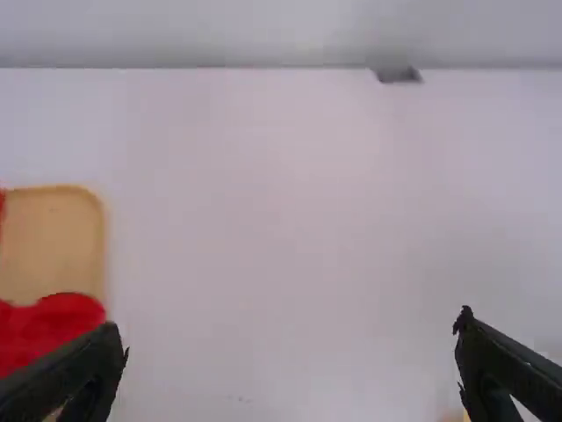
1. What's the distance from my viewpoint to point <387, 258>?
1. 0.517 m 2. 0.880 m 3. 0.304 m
3
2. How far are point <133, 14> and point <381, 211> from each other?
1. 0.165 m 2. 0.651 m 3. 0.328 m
3
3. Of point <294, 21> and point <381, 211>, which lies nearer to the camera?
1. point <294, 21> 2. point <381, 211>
2
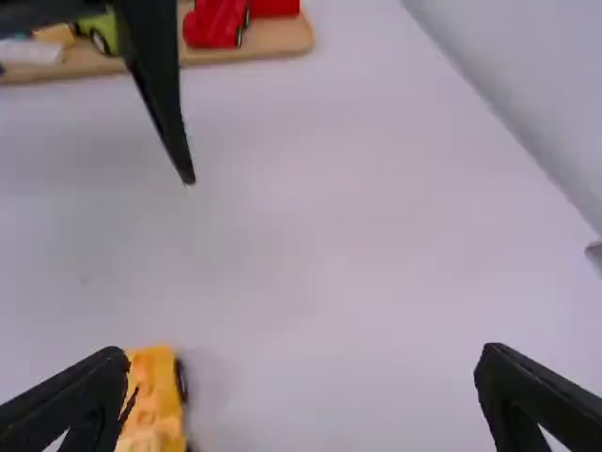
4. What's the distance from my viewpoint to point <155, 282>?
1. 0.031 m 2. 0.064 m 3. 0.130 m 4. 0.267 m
4
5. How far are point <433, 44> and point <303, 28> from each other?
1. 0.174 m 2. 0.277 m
1
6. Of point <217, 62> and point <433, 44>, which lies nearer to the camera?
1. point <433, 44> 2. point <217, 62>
2
